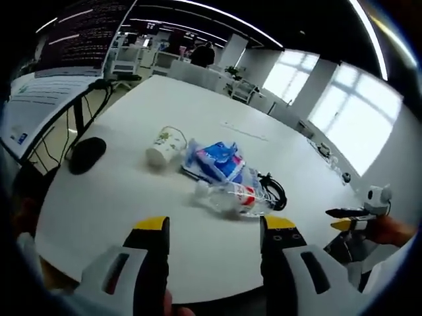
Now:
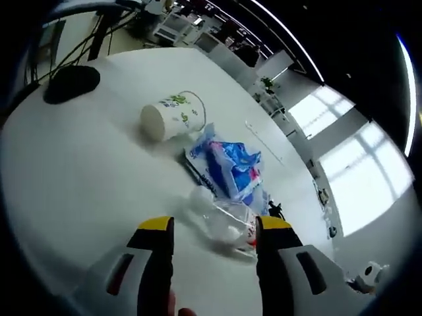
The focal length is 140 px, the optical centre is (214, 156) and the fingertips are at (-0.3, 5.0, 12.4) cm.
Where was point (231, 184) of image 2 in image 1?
[219, 173]
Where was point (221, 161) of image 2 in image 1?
[206, 161]
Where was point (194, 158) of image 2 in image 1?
[189, 167]
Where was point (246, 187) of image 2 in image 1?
[233, 171]
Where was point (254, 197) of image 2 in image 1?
[243, 176]
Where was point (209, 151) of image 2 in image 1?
[197, 158]
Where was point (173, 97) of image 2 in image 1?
[161, 136]
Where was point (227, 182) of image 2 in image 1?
[216, 173]
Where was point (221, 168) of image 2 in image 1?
[209, 165]
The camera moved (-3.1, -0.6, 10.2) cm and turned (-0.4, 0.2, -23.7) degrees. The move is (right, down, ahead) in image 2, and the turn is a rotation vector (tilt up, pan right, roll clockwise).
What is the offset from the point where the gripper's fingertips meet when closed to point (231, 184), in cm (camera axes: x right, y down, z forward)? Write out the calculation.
Same point in image 1: (219, 173)
Lens distortion: small
Without the rotation = (219, 173) rotated by (0.4, -0.2, 23.7) degrees = (211, 173)
Disparity in x = 211 - 231 = -20 px
Pixels from centre = 211 - 214 = -3 px
Depth = (focal length * move right - pixels from centre * move ahead) / disparity = (140 * (-3.1) - (-3) * 10.2) / (-20) = (-434 - (-30.6)) / (-20) = -403.4 / (-20) = 20.2 cm
Right of the camera = (x - centre x) * depth / focal length = (231 - 214) * 20.2 / 140 = 2.5 cm
Down from the camera = (y - centre y) * depth / focal length = (184 - 156) * 20.2 / 140 = 4.0 cm
Offset = (right, down, depth) - fingertips = (2.5, 4.0, 20.2) - (-0.3, 5.0, 12.4) = (2.8, -1.0, 7.8) cm
Would the fingertips close on that exact spot? no
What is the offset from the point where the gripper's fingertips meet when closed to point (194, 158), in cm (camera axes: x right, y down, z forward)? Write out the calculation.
Same point in image 1: (189, 167)
Lens distortion: small
Without the rotation = (189, 167) rotated by (0.4, -0.2, 23.7) degrees = (186, 155)
Disparity in x = 186 - 194 = -8 px, too small to triangulate
Estimated depth: about 20.2 cm
Right of the camera = (x - centre x) * depth / focal length = (194 - 214) * 20.2 / 140 = -2.9 cm
Down from the camera = (y - centre y) * depth / focal length = (158 - 156) * 20.2 / 140 = 0.3 cm
Offset = (right, down, depth) - fingertips = (-2.9, 0.3, 20.2) - (-0.3, 5.0, 12.4) = (-2.6, -4.7, 7.8) cm
Would the fingertips close on that exact spot? no
